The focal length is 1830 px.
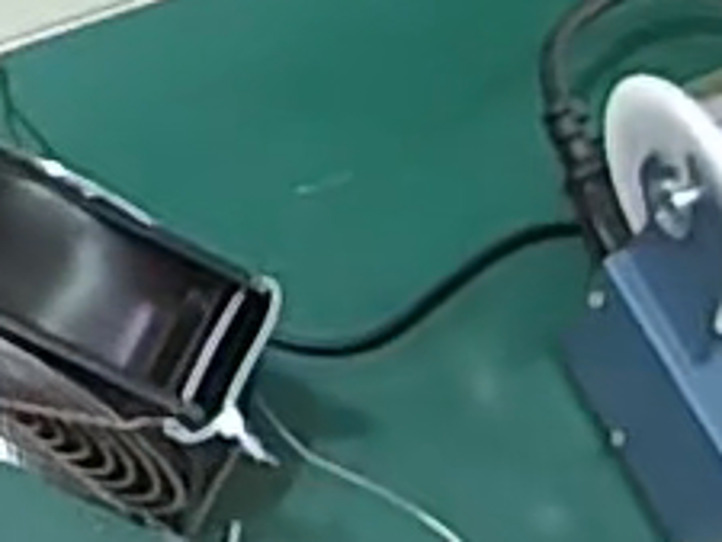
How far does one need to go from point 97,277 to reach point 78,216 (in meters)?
0.015

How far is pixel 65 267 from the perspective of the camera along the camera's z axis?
42.8 cm

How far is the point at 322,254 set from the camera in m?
0.557

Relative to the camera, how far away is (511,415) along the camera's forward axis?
541mm

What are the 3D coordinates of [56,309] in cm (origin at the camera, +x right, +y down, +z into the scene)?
(-7.2, 0.9, 42.9)

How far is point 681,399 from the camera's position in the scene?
475 millimetres

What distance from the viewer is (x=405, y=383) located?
544 millimetres

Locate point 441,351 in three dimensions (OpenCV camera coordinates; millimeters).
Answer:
(23, 24, 549)

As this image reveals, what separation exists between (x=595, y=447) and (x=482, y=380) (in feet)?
0.122

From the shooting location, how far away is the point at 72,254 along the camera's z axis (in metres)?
0.428

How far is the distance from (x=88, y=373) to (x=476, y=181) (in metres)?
0.186

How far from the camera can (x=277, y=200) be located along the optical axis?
22.14 inches

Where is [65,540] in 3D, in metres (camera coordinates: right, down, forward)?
(-0.084, 0.077, 0.517)

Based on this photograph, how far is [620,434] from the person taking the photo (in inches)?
20.74

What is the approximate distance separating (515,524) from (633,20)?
159mm

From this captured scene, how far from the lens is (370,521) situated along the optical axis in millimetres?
520
